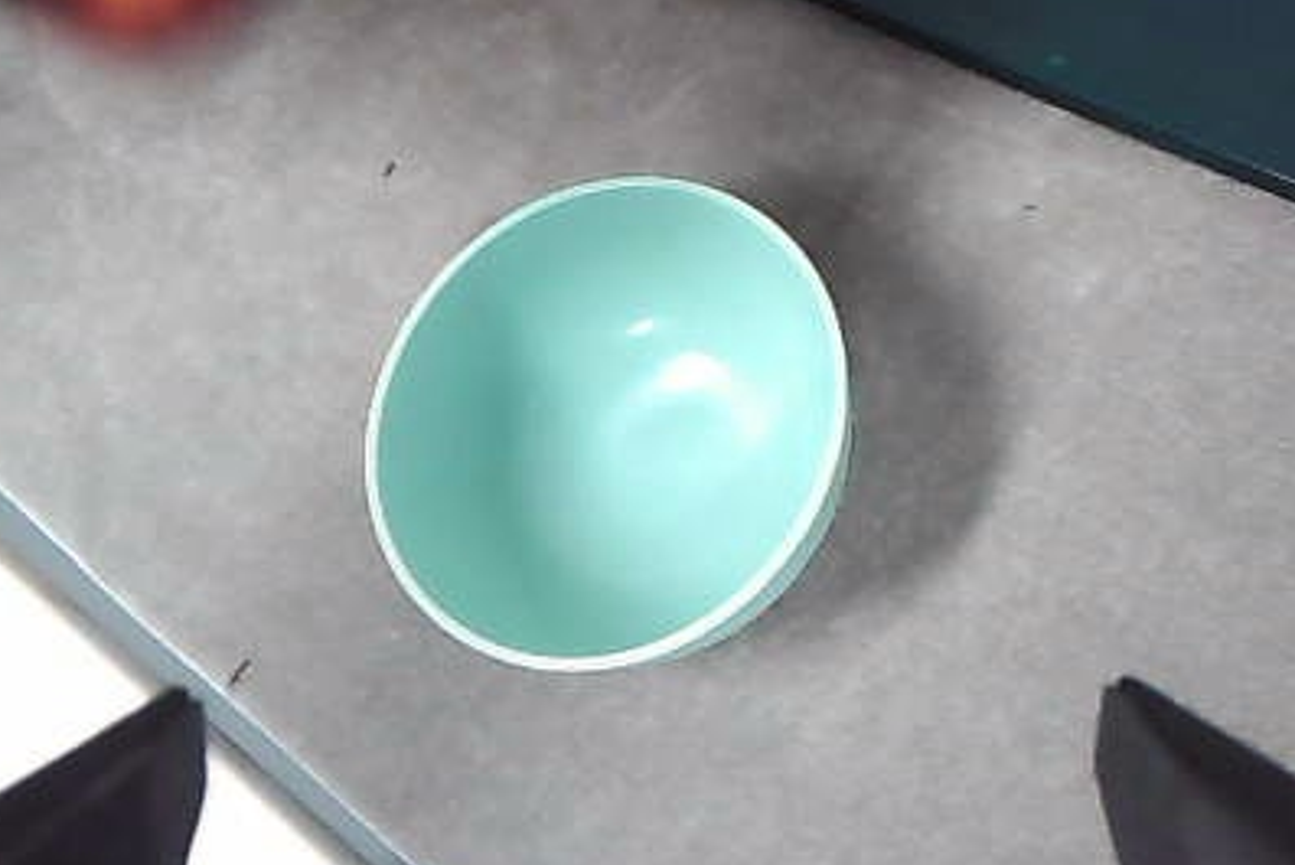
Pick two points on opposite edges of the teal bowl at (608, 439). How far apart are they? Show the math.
Actual size ≈ 12.0 cm
Opposite edges: (608, 181), (608, 667)
Size in pixels = 667 - 181 = 486 px
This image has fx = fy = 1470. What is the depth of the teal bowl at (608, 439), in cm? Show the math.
Distance = focal length * actual size / size in pixels = 1470 * 12.0 / 486 = 36.3 cm
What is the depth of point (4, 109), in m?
0.534
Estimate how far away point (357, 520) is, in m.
0.418
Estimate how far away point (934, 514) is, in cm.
35.7
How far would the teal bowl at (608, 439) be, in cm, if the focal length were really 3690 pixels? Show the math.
Distance = focal length * actual size / size in pixels = 3690 * 12.0 / 486 = 91.1 cm
